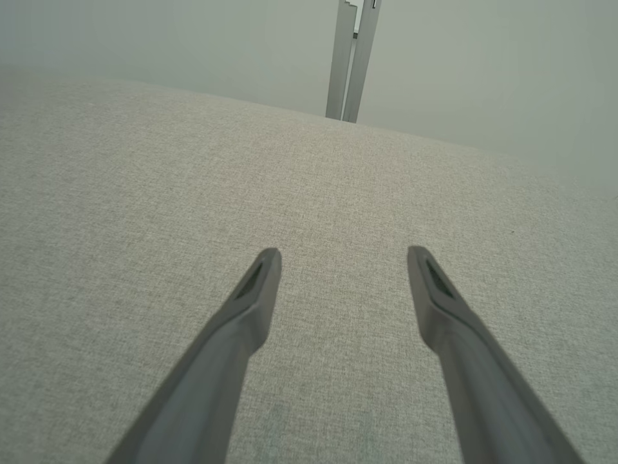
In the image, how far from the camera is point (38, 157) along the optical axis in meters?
0.288

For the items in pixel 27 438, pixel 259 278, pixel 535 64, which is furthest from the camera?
pixel 535 64

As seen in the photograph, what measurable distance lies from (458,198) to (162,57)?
73.0 centimetres

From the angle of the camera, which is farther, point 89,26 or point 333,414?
point 89,26

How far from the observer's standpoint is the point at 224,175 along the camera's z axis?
0.293 m

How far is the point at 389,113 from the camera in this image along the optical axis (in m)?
0.713

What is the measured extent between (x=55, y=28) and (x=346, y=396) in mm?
982

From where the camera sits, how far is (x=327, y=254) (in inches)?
9.40

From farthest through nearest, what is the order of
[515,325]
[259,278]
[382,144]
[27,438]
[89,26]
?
1. [89,26]
2. [382,144]
3. [515,325]
4. [27,438]
5. [259,278]

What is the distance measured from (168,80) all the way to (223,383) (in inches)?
33.43

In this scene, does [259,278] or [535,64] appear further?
[535,64]

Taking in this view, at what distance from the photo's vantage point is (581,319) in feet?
0.731

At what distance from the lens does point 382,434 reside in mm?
164

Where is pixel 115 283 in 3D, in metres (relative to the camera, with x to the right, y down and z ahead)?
(-0.122, 0.032, 0.208)

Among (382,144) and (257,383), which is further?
(382,144)

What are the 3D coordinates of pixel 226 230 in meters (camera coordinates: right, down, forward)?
(-0.062, -0.001, 0.245)

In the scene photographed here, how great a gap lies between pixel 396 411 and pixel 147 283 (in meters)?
0.169

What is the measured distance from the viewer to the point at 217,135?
13.72 inches

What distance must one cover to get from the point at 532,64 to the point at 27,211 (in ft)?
2.622

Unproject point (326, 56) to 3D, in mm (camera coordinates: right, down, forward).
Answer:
(36, -369, 660)

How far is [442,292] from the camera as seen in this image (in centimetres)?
8.6

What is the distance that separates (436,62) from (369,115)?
0.174 metres

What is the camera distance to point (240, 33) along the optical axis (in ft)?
2.178
